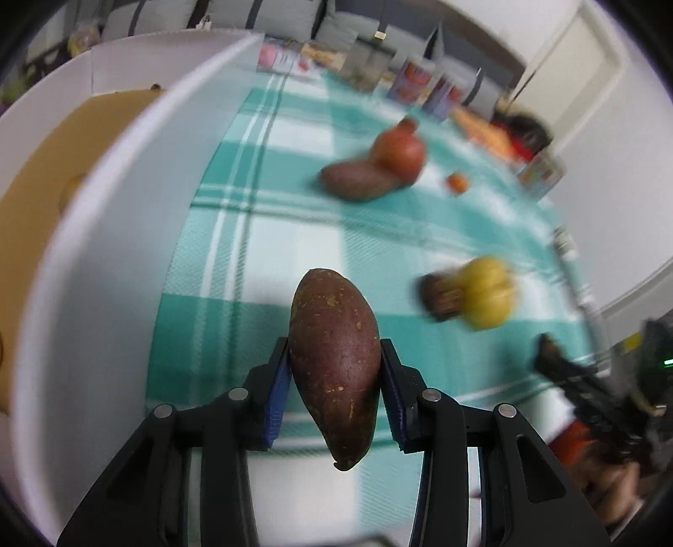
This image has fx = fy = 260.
Euclidean distance the red fruit at (400, 154) to the held sweet potato at (335, 366) - 22.8 cm.
depth of the red fruit at (400, 154) - 23.7 cm.
the held sweet potato at (335, 366) z-depth - 8.7 cm.
the spot at (205, 368) depth (from camera) - 13.8 cm.
depth difference (the spot at (404, 145) farther than the yellow fruit at (488, 293)) - 4.0 cm.
the spot at (484, 362) or the spot at (213, 287) farther away - The spot at (484, 362).
the spot at (205, 368) ↔ the spot at (404, 145) distance - 26.3 cm.
the spot at (258, 161) z distance from camera - 23.4 cm.
